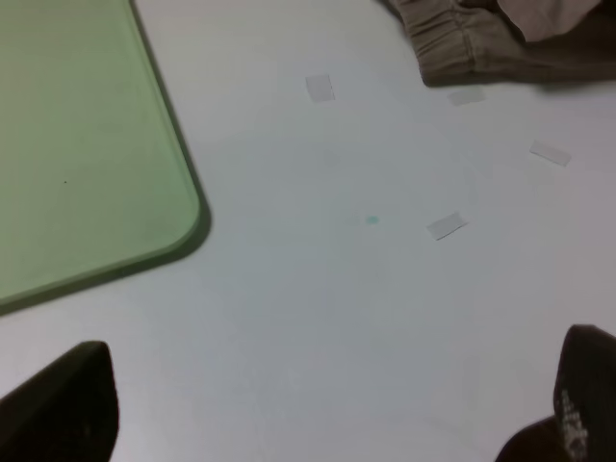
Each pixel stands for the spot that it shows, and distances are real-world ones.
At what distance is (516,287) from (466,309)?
3.9 cm

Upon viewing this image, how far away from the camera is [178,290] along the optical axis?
380 mm

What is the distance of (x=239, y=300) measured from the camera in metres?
0.377

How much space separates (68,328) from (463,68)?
0.346 meters

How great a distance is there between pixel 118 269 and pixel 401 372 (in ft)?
0.634

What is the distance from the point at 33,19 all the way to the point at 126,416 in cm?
36.6

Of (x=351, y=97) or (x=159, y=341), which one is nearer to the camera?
(x=159, y=341)

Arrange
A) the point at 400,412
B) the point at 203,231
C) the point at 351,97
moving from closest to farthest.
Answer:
the point at 400,412, the point at 203,231, the point at 351,97

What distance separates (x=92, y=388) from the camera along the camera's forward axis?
0.314ft

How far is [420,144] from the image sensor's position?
1.474ft

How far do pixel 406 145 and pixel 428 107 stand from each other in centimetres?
4.5

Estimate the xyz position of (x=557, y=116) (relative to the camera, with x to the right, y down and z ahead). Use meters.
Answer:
(0.198, -0.088, 0.466)

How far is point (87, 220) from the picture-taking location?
405 mm

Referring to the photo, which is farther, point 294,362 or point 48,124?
point 48,124

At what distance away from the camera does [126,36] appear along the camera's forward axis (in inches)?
19.91

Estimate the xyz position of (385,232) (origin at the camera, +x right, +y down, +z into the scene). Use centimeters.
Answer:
(5.4, 0.3, 40.7)

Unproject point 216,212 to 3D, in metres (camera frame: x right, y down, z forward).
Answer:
(-0.064, -0.011, 0.413)

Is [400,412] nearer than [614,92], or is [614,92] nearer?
[400,412]

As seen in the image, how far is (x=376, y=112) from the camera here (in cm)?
46.7

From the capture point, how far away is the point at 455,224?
1.348ft

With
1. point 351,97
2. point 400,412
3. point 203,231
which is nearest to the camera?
point 400,412

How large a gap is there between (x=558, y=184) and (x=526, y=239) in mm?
57

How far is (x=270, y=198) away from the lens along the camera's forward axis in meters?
0.420
